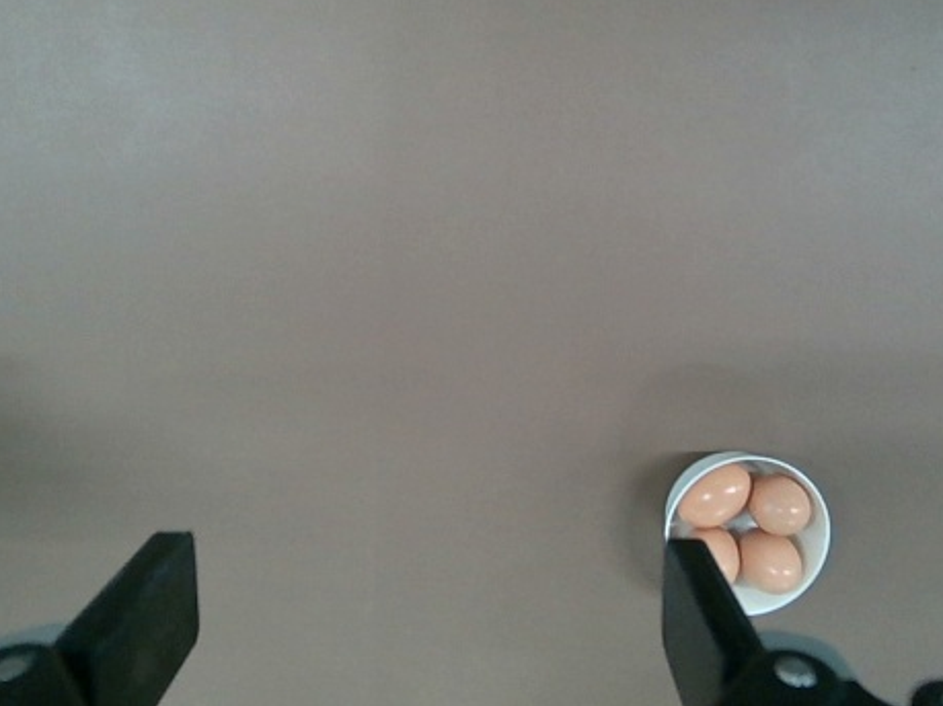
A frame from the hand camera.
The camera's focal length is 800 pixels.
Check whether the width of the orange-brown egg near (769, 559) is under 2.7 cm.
no
